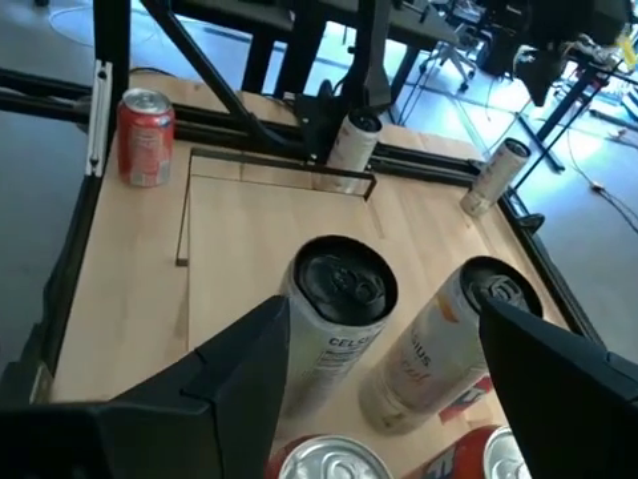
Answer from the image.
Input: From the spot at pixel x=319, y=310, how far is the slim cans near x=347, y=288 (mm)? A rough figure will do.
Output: Approx. 20 millimetres
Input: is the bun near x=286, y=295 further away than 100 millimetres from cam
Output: No bun in this image
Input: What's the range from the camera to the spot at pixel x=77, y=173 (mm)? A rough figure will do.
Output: Approx. 1737 millimetres
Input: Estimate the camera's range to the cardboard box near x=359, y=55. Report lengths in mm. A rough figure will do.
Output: Not in the image
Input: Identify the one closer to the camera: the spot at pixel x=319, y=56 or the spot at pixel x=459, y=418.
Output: The spot at pixel x=459, y=418
